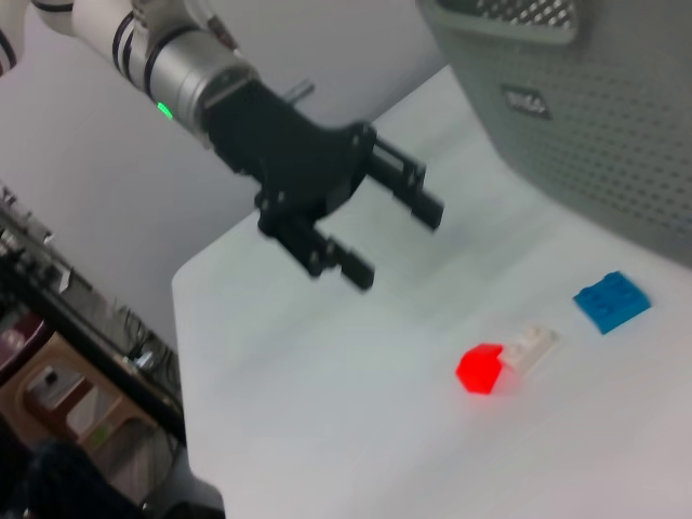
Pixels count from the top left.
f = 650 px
**Is a right pan the correct fix for the red block at (479, 368) being off-centre?**
Yes

**In standard image coordinates, is the x value of the blue block at (613, 300) less than half the image width?**
No

**Suppose I rotate this shot 90° counterclockwise to make it portrait. Will the red block at (479, 368) sit higher or lower in the frame than the blue block at (613, 300)?**
Lower

